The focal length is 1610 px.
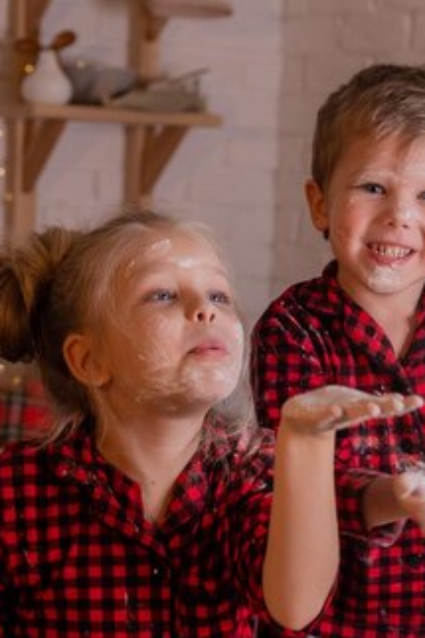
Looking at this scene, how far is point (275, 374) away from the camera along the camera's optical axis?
2.05 meters

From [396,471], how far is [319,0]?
2.00 meters

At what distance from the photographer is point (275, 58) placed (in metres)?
3.94

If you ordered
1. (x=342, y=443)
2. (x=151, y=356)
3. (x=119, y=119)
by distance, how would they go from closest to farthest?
(x=151, y=356), (x=342, y=443), (x=119, y=119)

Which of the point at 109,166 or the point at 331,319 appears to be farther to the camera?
the point at 109,166

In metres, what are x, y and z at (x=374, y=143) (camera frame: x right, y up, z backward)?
(0.21, 0.23, -2.10)

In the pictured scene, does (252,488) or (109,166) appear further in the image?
(109,166)

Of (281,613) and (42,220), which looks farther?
(42,220)

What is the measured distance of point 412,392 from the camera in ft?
6.94

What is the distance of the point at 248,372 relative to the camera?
77.5 inches

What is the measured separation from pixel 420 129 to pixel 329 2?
1755mm

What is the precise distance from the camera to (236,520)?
5.50 feet

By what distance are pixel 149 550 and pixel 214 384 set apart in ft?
0.66

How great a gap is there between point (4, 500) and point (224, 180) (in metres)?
2.25

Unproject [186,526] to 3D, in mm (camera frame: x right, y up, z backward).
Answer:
(-27, -221, -1708)

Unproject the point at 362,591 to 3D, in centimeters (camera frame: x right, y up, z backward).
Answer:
(20, -36, -208)

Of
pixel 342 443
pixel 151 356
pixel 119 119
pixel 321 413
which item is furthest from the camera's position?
pixel 119 119

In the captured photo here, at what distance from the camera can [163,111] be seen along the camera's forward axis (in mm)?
3598

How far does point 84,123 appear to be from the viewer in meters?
3.69

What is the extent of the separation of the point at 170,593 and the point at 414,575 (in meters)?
0.50

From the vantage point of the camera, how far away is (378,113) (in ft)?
6.89

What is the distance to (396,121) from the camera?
2.09m

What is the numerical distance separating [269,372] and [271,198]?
195 centimetres
